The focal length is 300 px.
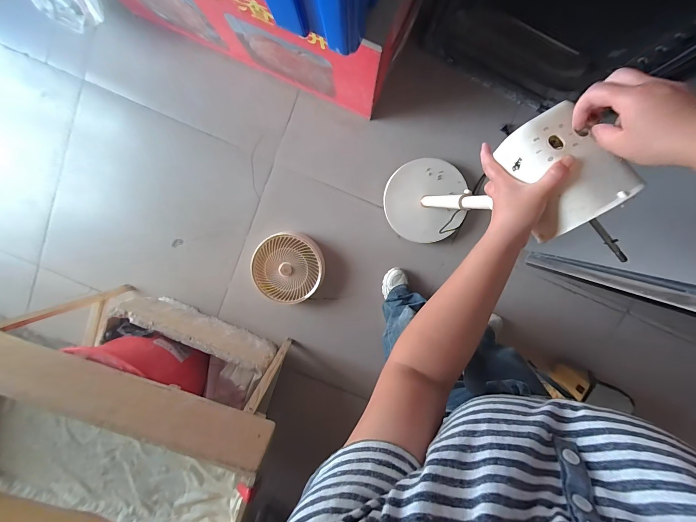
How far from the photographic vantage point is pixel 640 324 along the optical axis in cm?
127.0

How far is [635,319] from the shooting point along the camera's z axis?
126.2 centimetres

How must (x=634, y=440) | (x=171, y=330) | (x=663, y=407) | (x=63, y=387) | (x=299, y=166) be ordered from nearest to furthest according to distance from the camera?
(x=634, y=440), (x=63, y=387), (x=171, y=330), (x=299, y=166), (x=663, y=407)

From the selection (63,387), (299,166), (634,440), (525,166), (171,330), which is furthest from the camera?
(299,166)

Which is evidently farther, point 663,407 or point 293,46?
point 663,407

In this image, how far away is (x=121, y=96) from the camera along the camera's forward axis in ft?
4.148

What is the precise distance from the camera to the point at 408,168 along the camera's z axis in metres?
1.138

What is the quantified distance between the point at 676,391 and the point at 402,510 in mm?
1839

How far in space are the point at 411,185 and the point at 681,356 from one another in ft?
4.464

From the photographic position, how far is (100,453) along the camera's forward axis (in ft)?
2.529

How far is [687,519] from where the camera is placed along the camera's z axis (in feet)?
0.547

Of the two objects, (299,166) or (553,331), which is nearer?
(299,166)

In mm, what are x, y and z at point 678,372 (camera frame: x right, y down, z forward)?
(1426, 480, 1295)

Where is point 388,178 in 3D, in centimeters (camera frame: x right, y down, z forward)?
(16.6, -33.6, 122.1)

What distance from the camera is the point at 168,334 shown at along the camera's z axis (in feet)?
3.381

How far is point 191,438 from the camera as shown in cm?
65.0

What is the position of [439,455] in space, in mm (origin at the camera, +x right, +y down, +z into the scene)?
(67, 142, 219)

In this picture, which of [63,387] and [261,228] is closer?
[63,387]

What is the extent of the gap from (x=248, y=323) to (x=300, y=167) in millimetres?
696

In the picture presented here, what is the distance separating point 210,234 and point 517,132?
48.75 inches

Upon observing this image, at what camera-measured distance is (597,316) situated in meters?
1.366

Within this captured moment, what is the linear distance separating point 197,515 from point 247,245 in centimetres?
85.4

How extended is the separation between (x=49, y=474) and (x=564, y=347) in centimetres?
195.4
